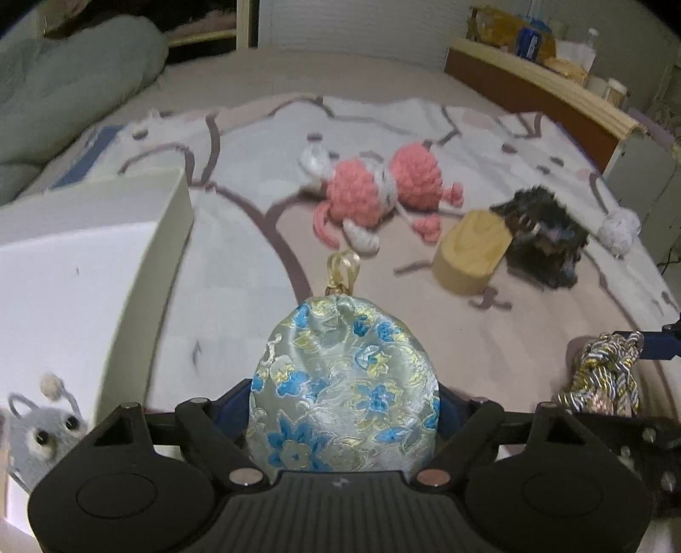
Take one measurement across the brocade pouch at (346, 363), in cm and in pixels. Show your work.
Physical span ≈ 7.2 cm
Endpoints: (257, 366), (430, 362)
Span in pixels = sqrt((430 - 257)^2 + (366 - 362)^2) = 173 px
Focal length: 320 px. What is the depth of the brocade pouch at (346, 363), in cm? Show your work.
Distance from the camera = focal length * physical span / span in pixels = 320 * 7.2 / 173 = 13.3 cm
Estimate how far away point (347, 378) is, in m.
0.12
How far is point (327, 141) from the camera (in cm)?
32.8
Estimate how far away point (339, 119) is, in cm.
37.4
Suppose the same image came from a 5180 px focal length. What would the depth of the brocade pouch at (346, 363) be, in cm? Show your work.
Distance from the camera = focal length * physical span / span in pixels = 5180 * 7.2 / 173 = 215.6 cm
